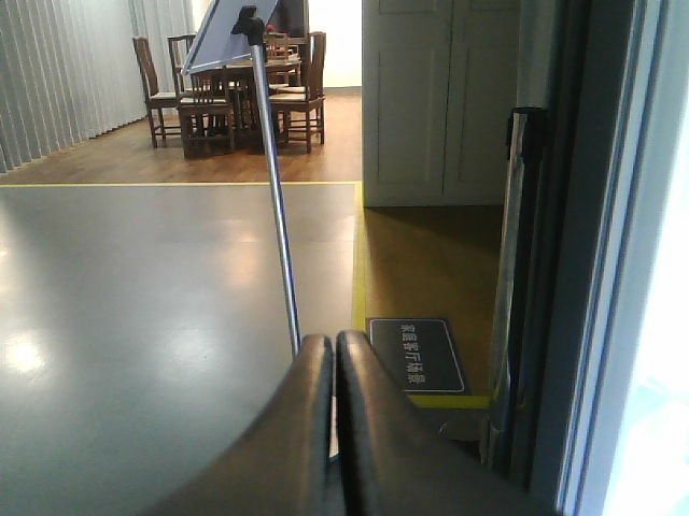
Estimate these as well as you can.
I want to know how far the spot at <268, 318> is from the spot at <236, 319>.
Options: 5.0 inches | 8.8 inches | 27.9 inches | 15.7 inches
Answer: 5.0 inches
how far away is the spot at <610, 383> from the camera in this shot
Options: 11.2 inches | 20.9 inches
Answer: 20.9 inches
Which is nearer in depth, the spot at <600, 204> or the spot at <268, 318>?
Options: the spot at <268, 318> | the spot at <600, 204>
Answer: the spot at <600, 204>
